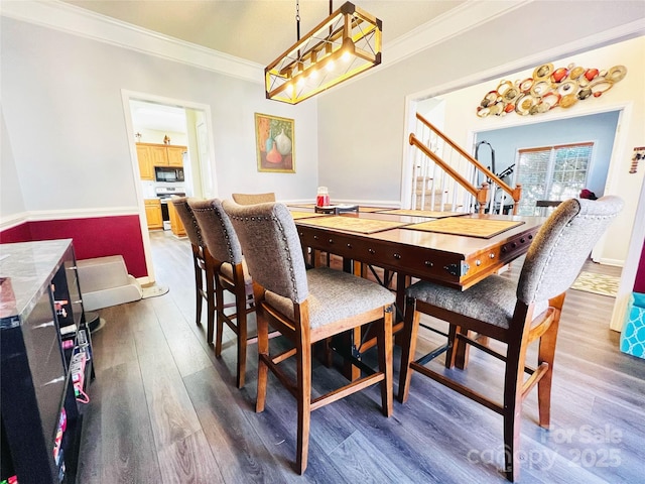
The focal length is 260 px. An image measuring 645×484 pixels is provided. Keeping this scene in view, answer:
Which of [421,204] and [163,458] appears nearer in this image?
[163,458]

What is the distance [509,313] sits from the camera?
0.97m

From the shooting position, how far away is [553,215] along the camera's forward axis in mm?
836

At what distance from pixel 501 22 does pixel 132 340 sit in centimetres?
391

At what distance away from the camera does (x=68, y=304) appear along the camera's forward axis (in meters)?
1.24

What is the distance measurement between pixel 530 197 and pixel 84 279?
781 cm

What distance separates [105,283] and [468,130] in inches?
223

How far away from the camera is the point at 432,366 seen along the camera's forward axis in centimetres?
162

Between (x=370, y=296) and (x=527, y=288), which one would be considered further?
(x=370, y=296)

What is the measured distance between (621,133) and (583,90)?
78 centimetres

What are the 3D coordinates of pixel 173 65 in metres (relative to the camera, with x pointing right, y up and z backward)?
(-1.66, 1.97, -2.93)

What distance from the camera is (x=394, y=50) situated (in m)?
3.00

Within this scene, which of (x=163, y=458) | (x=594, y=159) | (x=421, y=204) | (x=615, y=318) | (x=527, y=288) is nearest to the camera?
(x=527, y=288)

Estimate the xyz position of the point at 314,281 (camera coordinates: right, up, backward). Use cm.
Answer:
(-4, -19, -126)

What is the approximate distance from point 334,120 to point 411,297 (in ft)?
11.4

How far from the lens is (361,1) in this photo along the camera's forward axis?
7.63 ft

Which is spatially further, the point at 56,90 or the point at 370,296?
the point at 56,90

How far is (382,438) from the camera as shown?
3.79 feet

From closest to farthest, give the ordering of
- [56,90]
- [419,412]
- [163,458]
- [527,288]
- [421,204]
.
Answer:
[527,288] < [163,458] < [419,412] < [56,90] < [421,204]

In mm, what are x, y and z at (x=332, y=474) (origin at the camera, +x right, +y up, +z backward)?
(37, -896, -1014)

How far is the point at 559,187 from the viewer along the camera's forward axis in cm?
545

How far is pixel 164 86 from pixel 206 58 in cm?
60

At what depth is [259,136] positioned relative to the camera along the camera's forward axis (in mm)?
3672
